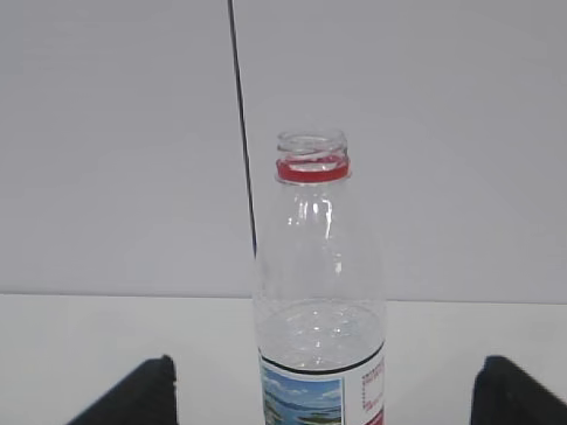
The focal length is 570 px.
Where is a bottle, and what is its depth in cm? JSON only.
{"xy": [318, 298], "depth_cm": 24.7}
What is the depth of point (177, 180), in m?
0.52
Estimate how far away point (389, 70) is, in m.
0.46
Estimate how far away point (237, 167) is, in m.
0.50
